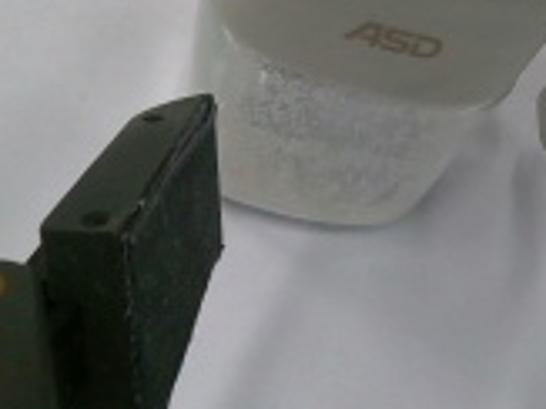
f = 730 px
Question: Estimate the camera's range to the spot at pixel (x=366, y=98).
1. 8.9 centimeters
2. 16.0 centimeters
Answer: 2.

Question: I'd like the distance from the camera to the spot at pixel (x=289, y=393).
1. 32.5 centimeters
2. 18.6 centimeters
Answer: 2.

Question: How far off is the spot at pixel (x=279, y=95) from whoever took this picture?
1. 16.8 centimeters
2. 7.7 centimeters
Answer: 1.

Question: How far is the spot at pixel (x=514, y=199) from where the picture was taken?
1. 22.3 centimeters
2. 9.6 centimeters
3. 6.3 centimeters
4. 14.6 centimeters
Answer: 1.

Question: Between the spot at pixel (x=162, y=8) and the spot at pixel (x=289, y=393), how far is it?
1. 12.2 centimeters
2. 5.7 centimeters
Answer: 1.

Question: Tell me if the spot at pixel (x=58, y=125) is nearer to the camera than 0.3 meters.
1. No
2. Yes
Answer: 2.

